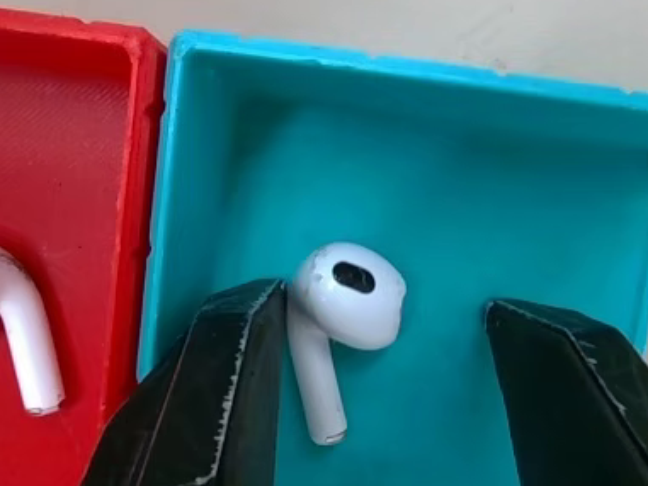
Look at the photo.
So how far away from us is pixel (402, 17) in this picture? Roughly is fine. 102 millimetres
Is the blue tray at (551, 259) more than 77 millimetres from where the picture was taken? yes
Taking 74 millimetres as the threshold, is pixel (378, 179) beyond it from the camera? yes
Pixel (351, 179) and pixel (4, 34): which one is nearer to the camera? pixel (4, 34)
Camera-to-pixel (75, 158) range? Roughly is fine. 99 millimetres
